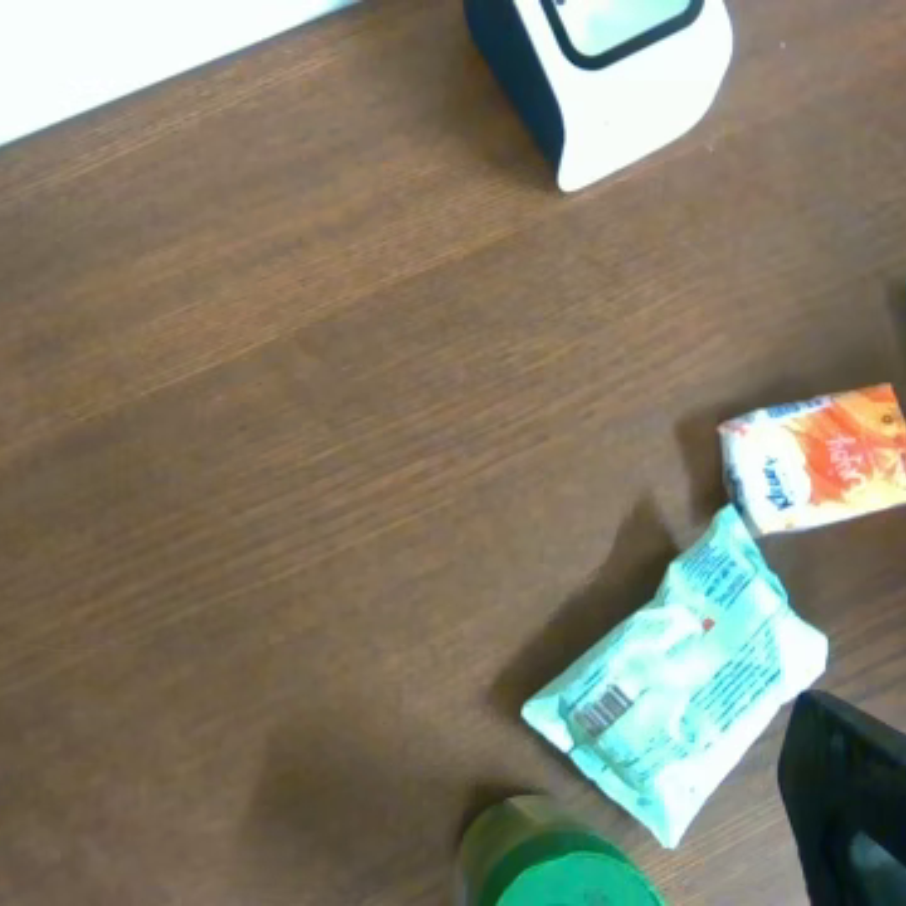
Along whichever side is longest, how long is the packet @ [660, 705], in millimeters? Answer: 112 millimeters.
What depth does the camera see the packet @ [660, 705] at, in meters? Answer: 0.340 meters.
